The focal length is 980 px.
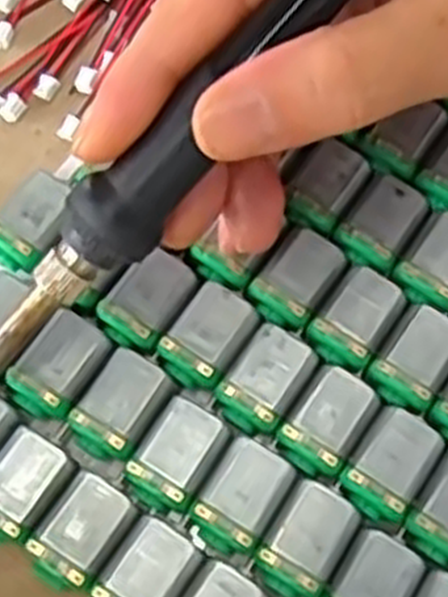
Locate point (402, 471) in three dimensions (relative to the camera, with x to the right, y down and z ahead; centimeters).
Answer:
(4.5, 4.3, 24.6)

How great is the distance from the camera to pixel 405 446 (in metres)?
0.248

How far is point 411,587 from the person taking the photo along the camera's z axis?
0.239 m

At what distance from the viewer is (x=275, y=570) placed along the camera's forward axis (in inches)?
9.45

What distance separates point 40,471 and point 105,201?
7.5 cm

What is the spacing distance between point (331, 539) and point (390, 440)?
0.029 metres

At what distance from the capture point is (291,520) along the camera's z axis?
24.3 centimetres

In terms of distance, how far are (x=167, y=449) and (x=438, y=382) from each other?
72 mm

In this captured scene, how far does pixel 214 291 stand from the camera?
26.3cm

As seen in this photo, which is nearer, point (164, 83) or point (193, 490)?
point (164, 83)

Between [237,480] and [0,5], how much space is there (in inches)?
6.41

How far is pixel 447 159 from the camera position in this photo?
0.273 meters

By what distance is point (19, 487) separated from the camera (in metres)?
0.248

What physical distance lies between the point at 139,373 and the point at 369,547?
0.238ft

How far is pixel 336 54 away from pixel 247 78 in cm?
1.9

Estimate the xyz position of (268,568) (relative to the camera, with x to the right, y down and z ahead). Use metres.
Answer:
(0.011, 0.065, 0.241)

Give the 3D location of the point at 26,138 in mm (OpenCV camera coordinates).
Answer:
(-59, -48, 294)

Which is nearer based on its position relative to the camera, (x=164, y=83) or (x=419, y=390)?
(x=164, y=83)

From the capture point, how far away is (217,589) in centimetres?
24.1

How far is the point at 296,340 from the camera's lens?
0.257m
